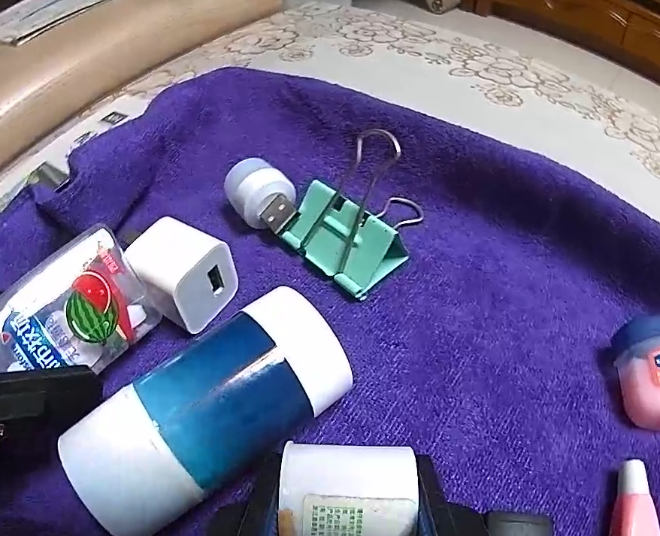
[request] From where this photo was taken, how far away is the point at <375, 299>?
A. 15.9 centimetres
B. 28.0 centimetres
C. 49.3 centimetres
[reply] A
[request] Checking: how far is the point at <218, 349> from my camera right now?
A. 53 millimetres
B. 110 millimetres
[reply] B
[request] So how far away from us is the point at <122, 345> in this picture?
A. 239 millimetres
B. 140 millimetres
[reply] B
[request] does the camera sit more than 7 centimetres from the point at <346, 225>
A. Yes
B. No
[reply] A
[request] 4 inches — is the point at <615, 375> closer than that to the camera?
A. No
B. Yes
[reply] A
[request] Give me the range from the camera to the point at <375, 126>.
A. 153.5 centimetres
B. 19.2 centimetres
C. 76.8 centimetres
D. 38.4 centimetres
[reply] B
